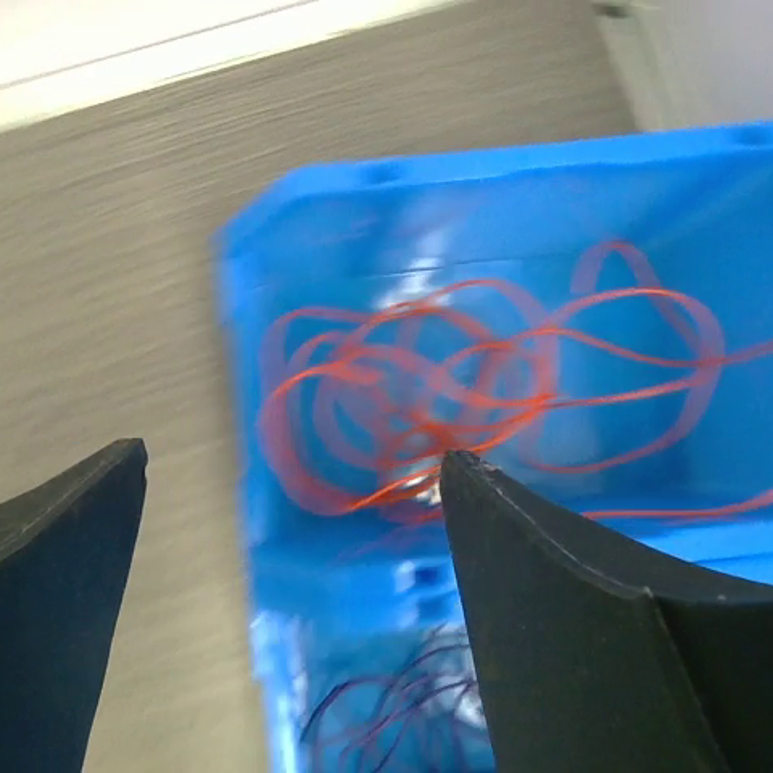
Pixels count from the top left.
From where the picture was taken, the blue plastic bin at (715,202) is about 267 mm away.
The horizontal offset in the image from the tool tip to the blue plastic bin at (715,202) is 179 mm right.
